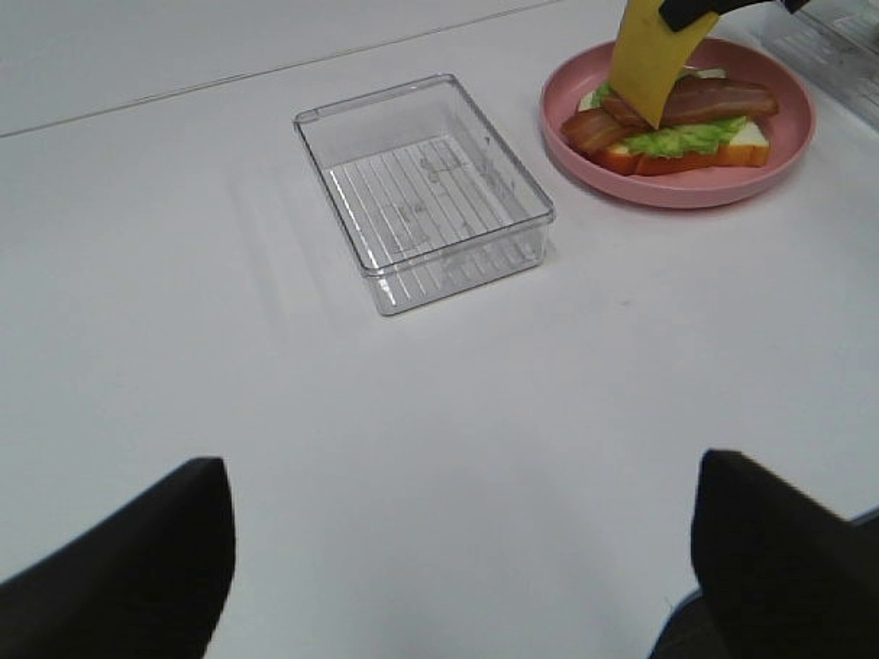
How much do the fingers need to go left or right to get in line with the plate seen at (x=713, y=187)?
a) right by 18.2cm b) left by 18.2cm
-> a) right by 18.2cm
The plate: still ahead of the fingertips after they advance 20cm in the direction they face?
a) Yes b) No
-> a) Yes
